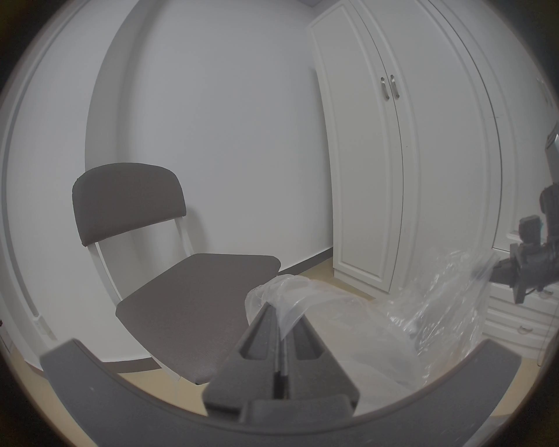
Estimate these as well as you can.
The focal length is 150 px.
What's the distance to point (385, 139) from the camera position in millimeters? Leave out the unit.

508

From the camera, how far is point (213, 213) in millimeters? Leave out the unit.

718

From the camera, how far is point (195, 246) in millimeters? Leave out the unit.

691

Checking: how far is point (172, 204) from my camera right now in millimeters? Leave out the unit.

476

Need depth of point (341, 161) from the camera. Report lengths in millimeters. Leave out the unit.

732

